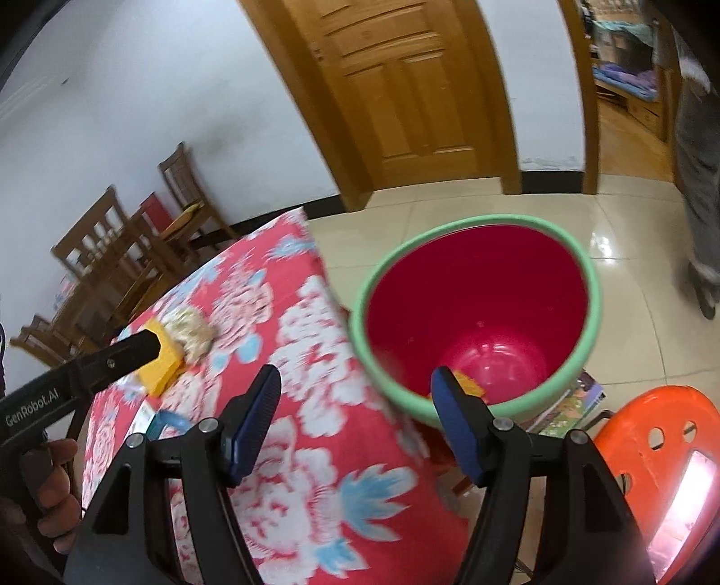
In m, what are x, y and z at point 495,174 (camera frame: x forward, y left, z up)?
(1.293, -0.765, 0.688)

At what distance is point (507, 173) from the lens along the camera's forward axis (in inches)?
42.82

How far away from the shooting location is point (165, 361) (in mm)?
275

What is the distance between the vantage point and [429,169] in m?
1.430

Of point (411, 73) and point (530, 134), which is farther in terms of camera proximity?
point (411, 73)

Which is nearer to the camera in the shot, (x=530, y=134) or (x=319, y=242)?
(x=530, y=134)

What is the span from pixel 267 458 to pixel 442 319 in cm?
31.9

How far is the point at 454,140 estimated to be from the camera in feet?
4.088

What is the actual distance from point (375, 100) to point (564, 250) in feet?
4.628

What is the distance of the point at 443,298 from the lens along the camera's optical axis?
0.384m

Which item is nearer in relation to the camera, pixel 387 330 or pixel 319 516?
pixel 319 516

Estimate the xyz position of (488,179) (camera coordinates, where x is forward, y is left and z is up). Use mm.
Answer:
(1315, -723, 657)

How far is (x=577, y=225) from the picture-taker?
87.6 centimetres

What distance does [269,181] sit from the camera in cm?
159.2

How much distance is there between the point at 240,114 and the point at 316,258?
147.6 cm

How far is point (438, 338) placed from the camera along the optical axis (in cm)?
42.9

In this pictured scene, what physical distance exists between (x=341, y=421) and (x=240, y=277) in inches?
11.53

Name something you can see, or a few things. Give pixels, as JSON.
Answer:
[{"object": "yellow scrap", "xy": [468, 386]}]
